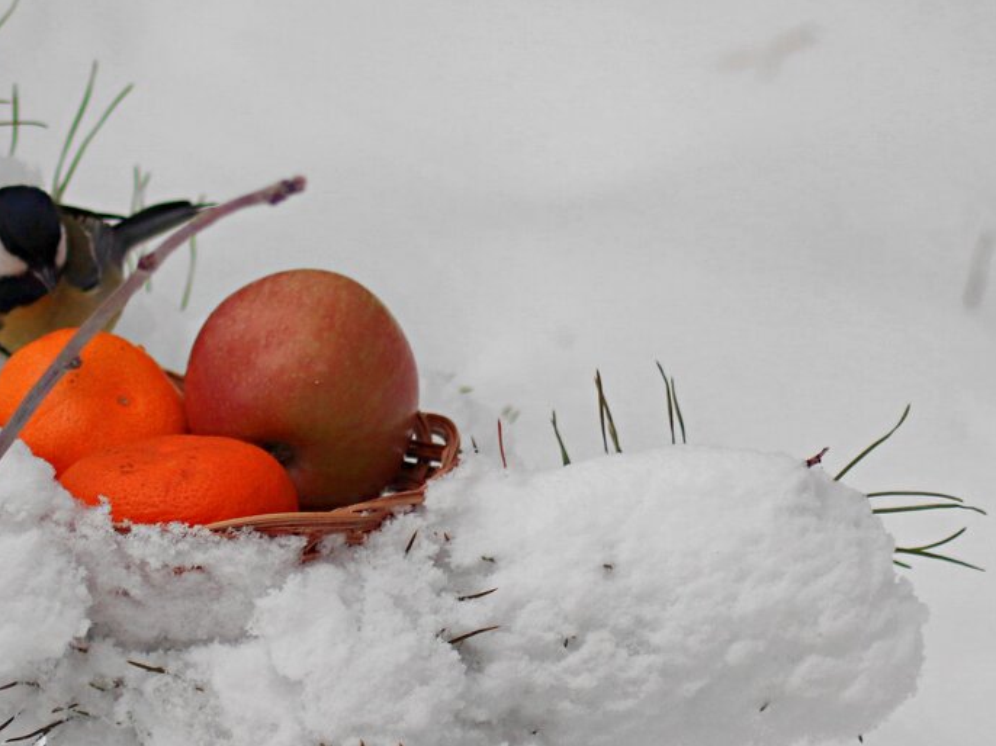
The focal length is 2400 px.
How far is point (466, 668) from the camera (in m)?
0.575
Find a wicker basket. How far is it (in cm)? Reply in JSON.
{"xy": [330, 521], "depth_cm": 57.7}
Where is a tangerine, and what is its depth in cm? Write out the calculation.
Location: (183, 479)
Edge pixels: (58, 479), (294, 482)
Apparent size = √((294 - 58)² + (482 - 479)²) = 236 px
True size ≈ 5.8 cm
Distance = focal length × true size / apparent size = 2400 × 5.8 / 236 = 59.0 cm
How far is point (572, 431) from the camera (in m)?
0.956
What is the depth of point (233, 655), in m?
0.574
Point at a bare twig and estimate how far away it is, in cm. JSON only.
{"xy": [60, 372], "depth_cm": 52.4}
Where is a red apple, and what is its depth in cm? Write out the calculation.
Location: (308, 383)
Edge pixels: (224, 304), (399, 463)
Apparent size = √((399 - 224)² + (463 - 304)²) = 236 px
True size ≈ 6.3 cm
Distance = focal length × true size / apparent size = 2400 × 6.3 / 236 = 64.1 cm
